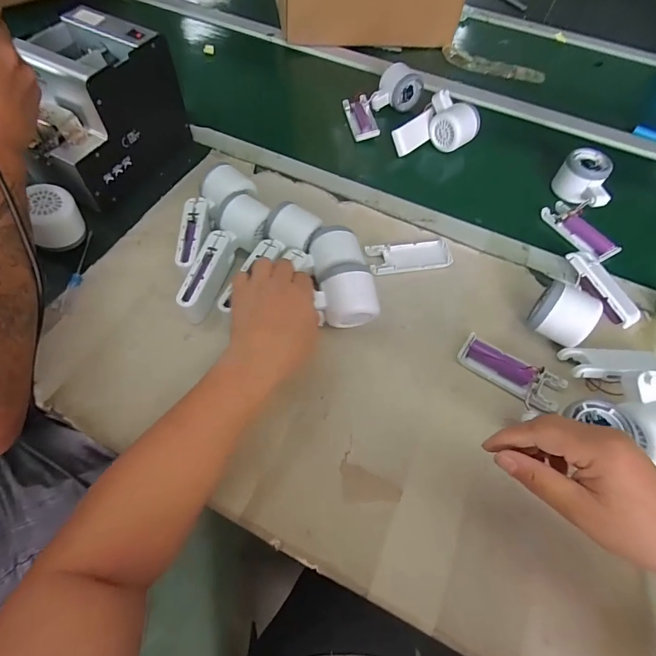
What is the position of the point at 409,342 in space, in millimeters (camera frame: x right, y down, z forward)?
(91, 16, 442)

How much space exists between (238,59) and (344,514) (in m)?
1.129

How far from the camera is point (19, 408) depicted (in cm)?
31.0

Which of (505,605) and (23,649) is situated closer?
(23,649)

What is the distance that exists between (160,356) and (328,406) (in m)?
0.183

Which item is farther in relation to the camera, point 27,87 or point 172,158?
point 172,158

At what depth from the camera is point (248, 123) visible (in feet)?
3.683

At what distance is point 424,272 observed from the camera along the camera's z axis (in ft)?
1.589

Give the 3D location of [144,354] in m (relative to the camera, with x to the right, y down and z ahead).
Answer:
(-0.192, 0.028, 0.412)

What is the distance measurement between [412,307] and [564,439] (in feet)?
0.766

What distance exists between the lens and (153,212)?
1.701 ft

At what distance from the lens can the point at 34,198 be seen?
0.418 meters

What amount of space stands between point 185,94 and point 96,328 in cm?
93.2

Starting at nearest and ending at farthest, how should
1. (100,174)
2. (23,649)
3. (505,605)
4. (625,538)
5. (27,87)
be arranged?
1. (23,649)
2. (625,538)
3. (505,605)
4. (27,87)
5. (100,174)

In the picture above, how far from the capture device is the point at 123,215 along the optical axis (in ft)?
1.729

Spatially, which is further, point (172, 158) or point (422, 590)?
point (172, 158)

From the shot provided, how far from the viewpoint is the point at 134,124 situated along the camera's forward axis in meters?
0.485

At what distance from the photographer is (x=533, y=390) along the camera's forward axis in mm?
397

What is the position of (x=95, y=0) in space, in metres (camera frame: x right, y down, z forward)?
(-0.495, -0.698, 0.841)

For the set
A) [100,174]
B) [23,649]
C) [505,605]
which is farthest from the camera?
[100,174]

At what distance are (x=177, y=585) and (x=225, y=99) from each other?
49.65 inches

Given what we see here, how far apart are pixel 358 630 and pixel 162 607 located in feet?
2.272

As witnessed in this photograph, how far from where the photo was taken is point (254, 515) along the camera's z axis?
339mm
